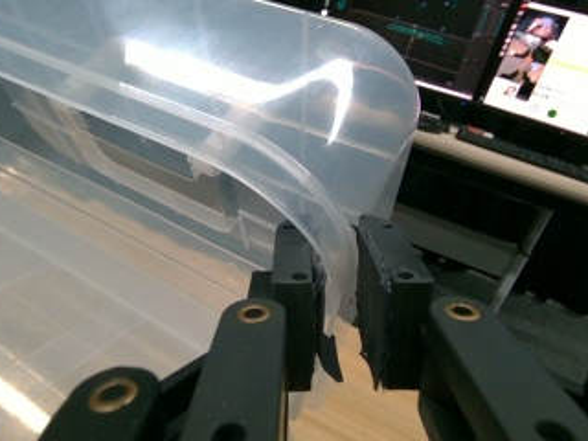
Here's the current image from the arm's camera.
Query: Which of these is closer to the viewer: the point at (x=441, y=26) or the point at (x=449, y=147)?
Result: point at (x=449, y=147)
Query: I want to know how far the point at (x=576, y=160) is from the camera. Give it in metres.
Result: 1.47
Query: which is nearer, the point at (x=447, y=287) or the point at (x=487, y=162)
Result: point at (x=487, y=162)
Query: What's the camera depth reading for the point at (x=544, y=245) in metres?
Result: 1.93
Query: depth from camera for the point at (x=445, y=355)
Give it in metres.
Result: 0.06
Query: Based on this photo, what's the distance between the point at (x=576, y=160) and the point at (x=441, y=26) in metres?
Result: 0.71
